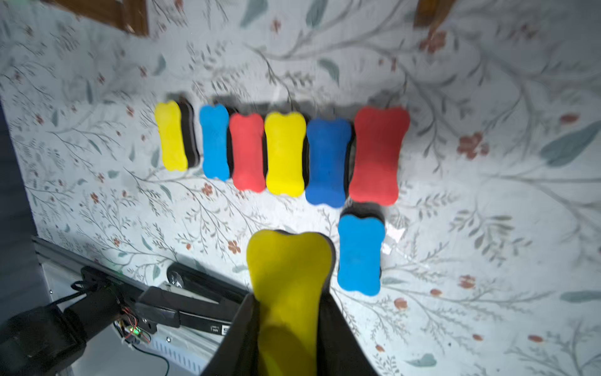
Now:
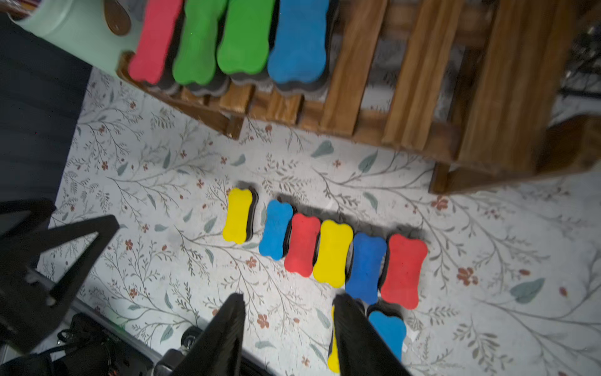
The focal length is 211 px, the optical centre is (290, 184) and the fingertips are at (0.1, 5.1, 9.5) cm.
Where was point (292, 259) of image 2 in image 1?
[240, 175]
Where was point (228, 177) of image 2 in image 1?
[154, 93]
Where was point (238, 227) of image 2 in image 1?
[176, 152]
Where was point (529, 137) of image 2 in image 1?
out of view
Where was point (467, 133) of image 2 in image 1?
out of view
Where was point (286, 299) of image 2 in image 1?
[251, 221]
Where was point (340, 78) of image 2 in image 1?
out of view
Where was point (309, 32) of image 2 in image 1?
out of view
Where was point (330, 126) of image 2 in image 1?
out of view
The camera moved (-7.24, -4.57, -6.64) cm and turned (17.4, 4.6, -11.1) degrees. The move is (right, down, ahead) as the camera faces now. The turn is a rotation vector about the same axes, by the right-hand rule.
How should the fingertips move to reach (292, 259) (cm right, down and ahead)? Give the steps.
Match in image 1: (240, 175)
Lens distortion: small
Corrected for the turn = (240, 175) rotated by (-17.4, -4.6, 11.1) degrees = (216, 229)
Shift in x = 216 - 292 = -76 px
Pixels from centre = 216 - 290 = -74 px
Depth = (focal length × move right - pixels from centre × move ahead) / shift = (211 × (-7.24) - (-74) × (-6.64)) / (-76) = (-1527.64 - 491.36) / (-76) = -2019 / (-76) = 26.6 cm
Right of the camera ≈ 0.3 cm
Down from the camera ≈ 8.9 cm
From the fingertips = (right, down, depth) - fingertips = (0.3, 8.9, 26.6) - (0.1, 5.1, 9.5) = (0.2, 3.8, 17.1) cm
Between the fingers? no
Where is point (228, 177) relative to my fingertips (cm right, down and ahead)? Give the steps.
Match in image 1: (154, 93)
Lens distortion: small
Corrected for the turn = (154, 93) rotated by (-17.4, -4.6, 11.1) degrees = (157, 135)
Shift in x = 157 - 228 = -71 px
Pixels from centre = 157 - 290 = -133 px
Depth = (focal length × move right - pixels from centre × move ahead) / shift = (211 × (-7.24) - (-133) × (-6.64)) / (-71) = (-1527.64 - 883.12) / (-71) = -2410.76 / (-71) = 34.0 cm
Right of the camera ≈ -10.1 cm
Down from the camera ≈ -1.0 cm
From the fingertips = (right, down, depth) - fingertips = (-10.1, -1.0, 34.0) - (0.1, 5.1, 9.5) = (-10.2, -6.1, 24.5) cm
Between the fingers? no
